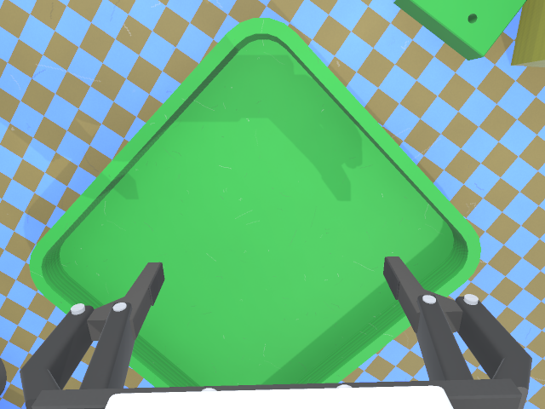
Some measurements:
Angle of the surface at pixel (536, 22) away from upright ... 0°
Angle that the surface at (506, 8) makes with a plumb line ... 90°
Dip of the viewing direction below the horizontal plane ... 75°
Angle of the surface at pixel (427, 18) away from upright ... 1°
